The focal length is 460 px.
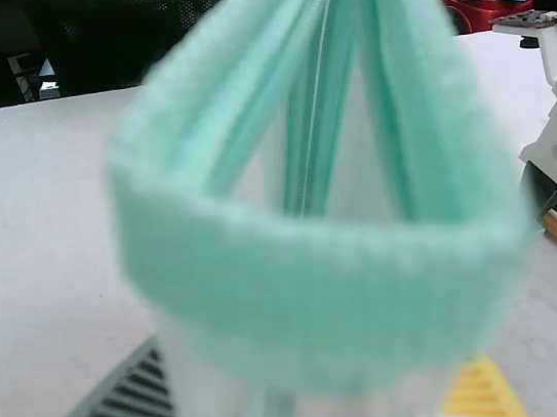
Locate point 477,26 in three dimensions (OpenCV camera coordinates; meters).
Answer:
(0.698, -0.641, 1.618)

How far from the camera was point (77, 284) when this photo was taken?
286 millimetres

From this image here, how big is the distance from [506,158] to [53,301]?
1.084ft

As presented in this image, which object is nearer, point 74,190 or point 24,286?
point 24,286

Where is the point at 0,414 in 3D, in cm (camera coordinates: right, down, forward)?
(-13.7, 10.2, 23.1)

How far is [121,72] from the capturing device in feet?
1.980

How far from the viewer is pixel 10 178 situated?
0.357 metres

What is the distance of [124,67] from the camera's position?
0.598 m

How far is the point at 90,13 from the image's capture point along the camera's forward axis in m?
0.539

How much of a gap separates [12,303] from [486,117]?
383 millimetres

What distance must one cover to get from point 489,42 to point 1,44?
4.834 feet

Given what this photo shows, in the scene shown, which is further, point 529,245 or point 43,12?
point 43,12

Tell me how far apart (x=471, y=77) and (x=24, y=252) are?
0.411m

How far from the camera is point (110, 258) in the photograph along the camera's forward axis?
0.300m

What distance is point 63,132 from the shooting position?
40.0 cm

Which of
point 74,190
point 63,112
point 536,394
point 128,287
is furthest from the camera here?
point 63,112

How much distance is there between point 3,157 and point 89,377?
0.729 ft

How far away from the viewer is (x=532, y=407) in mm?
232

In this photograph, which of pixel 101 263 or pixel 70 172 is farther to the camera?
pixel 70 172

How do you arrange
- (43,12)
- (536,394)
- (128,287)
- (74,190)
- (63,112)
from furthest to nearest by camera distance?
1. (43,12)
2. (63,112)
3. (74,190)
4. (128,287)
5. (536,394)

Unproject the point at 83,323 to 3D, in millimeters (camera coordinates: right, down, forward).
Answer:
(-111, 65, 267)

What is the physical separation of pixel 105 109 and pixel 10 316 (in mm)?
218

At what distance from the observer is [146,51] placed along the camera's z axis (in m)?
0.588
